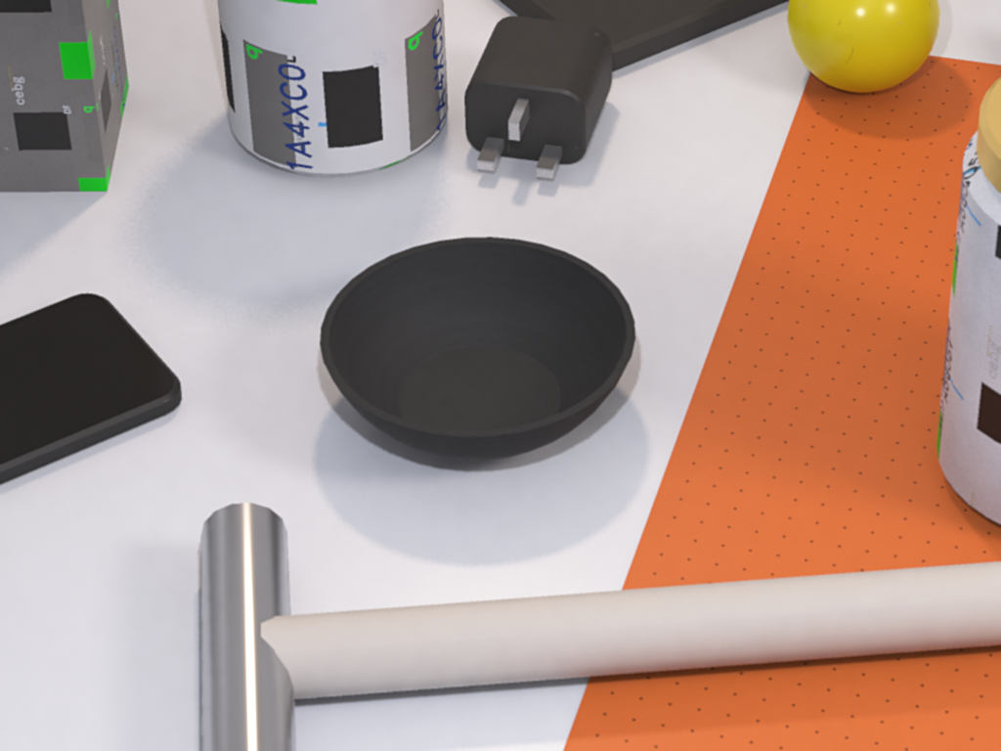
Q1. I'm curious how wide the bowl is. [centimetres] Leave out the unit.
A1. 10.1

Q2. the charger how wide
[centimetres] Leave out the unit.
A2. 5.2

